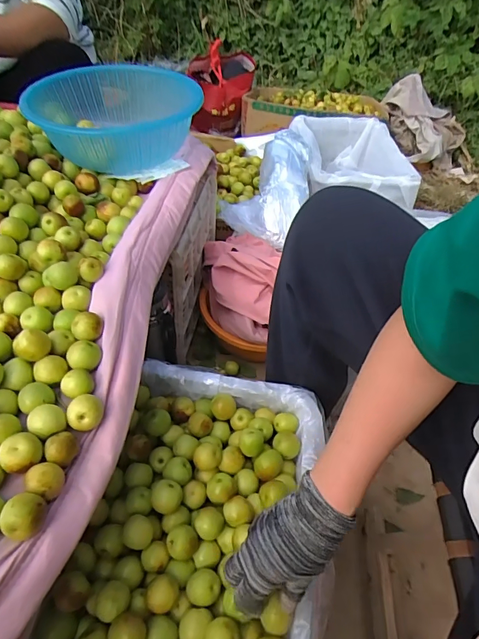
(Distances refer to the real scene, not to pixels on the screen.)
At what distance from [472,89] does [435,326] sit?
2.168 metres

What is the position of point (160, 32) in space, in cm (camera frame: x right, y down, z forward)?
(-37.0, -134.5, 189.6)

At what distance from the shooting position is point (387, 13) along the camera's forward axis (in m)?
1.919

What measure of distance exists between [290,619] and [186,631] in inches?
4.07

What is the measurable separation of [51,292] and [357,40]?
2.070 metres

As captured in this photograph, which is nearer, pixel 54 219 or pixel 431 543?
pixel 54 219

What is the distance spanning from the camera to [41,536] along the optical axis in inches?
12.61

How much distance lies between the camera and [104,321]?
0.450 metres

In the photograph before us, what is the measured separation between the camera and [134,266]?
0.514 metres

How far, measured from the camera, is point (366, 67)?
6.352ft

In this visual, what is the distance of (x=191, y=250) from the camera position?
0.746m

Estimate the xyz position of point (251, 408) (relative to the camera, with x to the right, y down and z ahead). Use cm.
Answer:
(1.7, 13.2, 59.8)

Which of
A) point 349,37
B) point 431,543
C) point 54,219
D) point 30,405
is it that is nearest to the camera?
point 30,405

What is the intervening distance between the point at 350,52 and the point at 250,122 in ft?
2.524

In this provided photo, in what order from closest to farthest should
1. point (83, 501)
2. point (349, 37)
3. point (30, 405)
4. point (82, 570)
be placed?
1. point (83, 501)
2. point (30, 405)
3. point (82, 570)
4. point (349, 37)

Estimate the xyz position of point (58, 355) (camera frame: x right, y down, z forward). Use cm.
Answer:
(-19.0, 3.8, 42.6)

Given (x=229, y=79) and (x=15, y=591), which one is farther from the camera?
(x=229, y=79)

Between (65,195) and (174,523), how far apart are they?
1.534ft

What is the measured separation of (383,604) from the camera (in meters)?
0.612

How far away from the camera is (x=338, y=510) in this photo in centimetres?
34.9

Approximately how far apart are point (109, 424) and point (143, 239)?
25.5 centimetres

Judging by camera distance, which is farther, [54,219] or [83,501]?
[54,219]

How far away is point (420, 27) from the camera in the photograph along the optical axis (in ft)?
6.152
